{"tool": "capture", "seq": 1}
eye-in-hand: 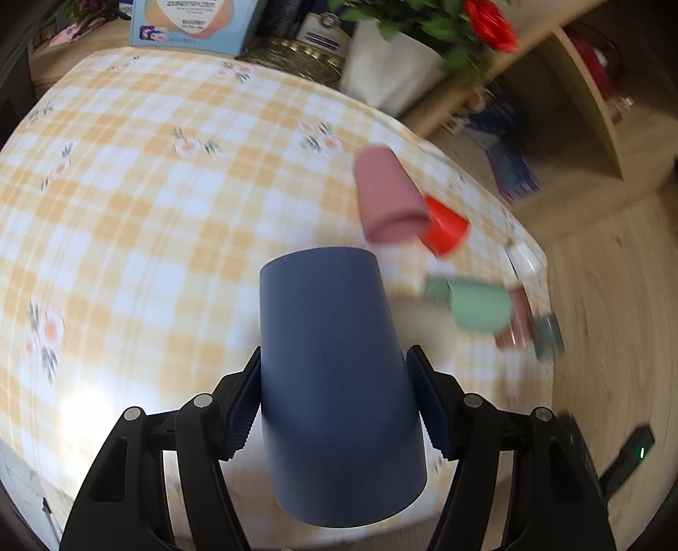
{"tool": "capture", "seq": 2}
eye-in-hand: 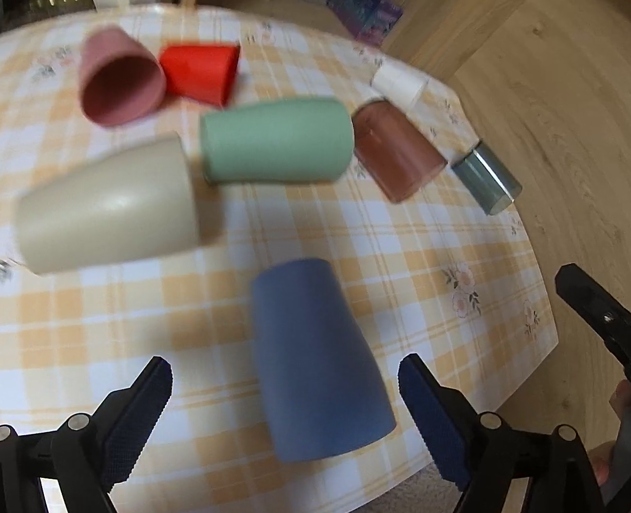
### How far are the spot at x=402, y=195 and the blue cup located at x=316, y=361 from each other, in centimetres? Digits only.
20.4

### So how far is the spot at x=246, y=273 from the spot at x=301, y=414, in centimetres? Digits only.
10.9

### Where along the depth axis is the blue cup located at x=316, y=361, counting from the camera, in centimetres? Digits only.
14.6

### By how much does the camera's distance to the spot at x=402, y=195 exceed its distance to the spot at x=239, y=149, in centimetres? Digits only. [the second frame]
10.2

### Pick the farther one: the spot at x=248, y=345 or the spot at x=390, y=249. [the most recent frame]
spot at x=390, y=249

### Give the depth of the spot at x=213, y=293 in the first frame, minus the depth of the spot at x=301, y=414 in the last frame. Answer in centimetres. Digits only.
6.6

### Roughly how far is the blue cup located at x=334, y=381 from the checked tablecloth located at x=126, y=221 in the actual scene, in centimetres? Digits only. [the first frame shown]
22.8

